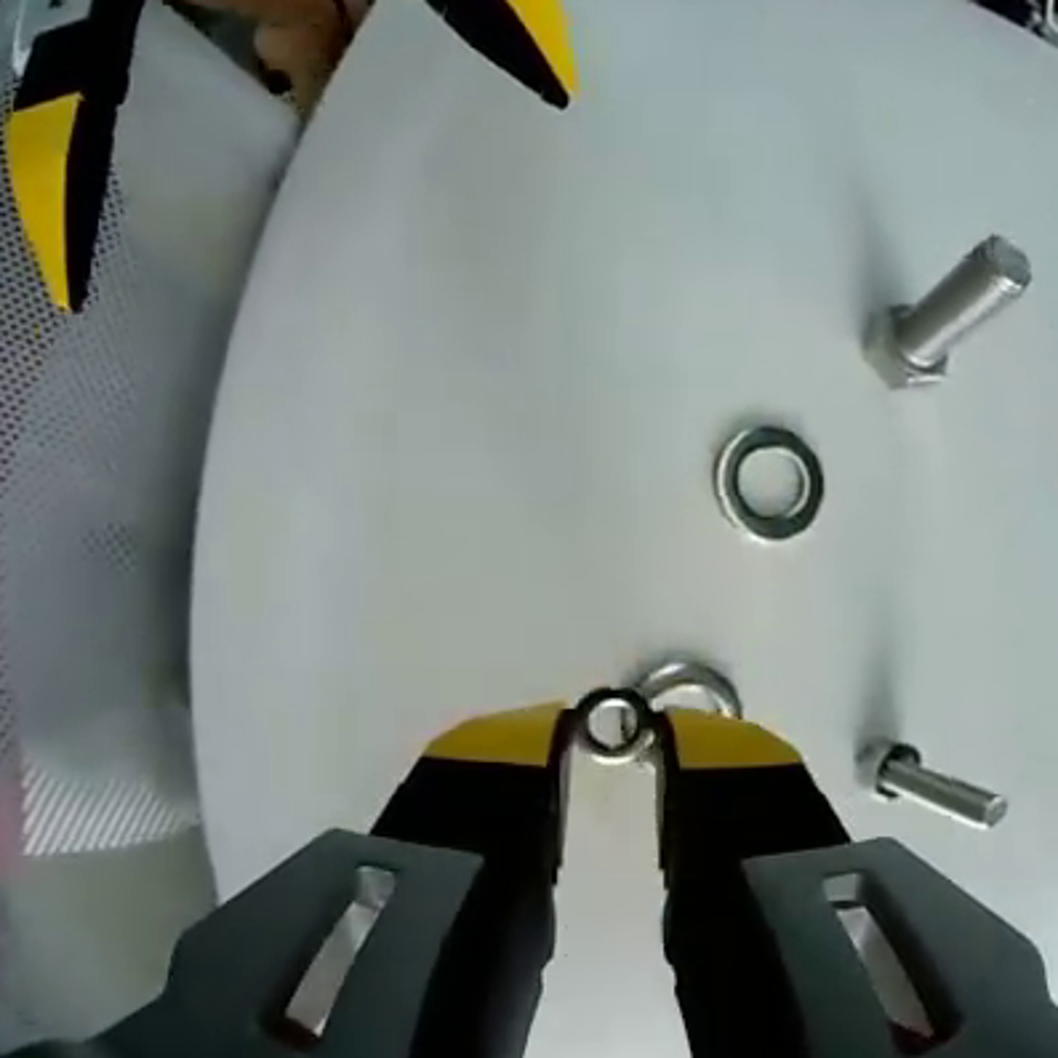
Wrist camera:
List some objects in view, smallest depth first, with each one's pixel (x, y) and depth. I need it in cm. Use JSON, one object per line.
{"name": "silver metal bolt", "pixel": [899, 771], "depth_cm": 13.2}
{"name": "silver metal bolt", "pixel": [910, 345], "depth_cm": 16.4}

